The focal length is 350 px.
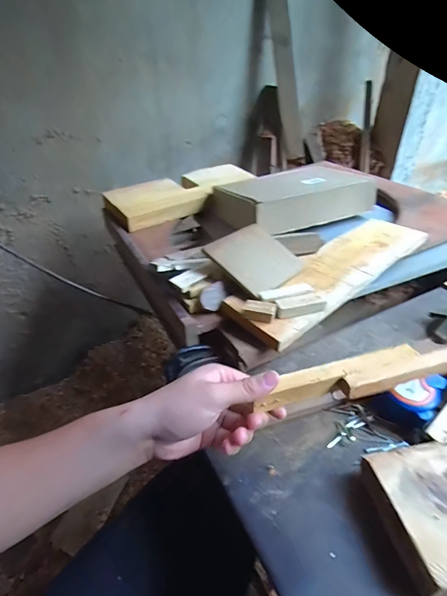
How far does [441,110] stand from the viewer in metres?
1.60

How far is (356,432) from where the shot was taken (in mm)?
393

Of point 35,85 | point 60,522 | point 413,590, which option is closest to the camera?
point 413,590

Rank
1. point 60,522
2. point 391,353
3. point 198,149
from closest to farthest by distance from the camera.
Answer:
point 391,353 → point 60,522 → point 198,149

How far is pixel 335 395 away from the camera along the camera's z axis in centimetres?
41.8

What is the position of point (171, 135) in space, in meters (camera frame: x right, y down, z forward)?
(-0.153, -0.475, 1.008)

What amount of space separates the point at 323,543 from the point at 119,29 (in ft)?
3.29

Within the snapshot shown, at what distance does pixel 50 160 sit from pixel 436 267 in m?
0.88

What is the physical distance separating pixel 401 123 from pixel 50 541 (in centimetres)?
154.9

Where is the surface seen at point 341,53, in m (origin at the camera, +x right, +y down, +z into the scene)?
(0.367, -0.764, 1.109)

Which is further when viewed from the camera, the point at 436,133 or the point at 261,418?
the point at 436,133

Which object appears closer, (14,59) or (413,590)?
(413,590)

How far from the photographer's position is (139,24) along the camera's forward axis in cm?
79.8

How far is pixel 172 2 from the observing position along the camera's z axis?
80.7 cm

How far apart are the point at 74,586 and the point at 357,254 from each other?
59.9 cm

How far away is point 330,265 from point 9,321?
3.204ft

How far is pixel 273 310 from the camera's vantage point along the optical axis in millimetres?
467

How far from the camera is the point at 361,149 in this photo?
1.22 m

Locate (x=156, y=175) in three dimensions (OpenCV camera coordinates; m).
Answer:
(-0.205, -0.372, 1.045)

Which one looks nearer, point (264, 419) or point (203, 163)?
point (264, 419)

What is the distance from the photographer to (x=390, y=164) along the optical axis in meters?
1.19

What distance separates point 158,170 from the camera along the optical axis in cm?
103.8

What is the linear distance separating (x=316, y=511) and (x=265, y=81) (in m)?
1.09
